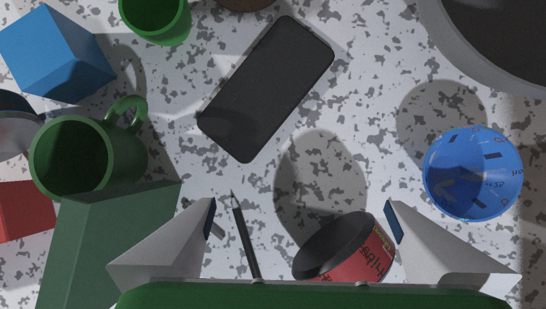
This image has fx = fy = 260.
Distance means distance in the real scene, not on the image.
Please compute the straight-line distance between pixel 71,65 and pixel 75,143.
About 7.2 centimeters.
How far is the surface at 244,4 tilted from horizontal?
About 0 deg.
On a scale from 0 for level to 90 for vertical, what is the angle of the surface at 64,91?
About 90 deg.
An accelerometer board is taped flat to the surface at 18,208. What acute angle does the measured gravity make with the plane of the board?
About 0 deg.
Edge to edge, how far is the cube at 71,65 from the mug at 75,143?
About 4.1 centimeters.
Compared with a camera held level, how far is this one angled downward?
About 87 deg.
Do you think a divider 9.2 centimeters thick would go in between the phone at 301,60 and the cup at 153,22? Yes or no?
No.
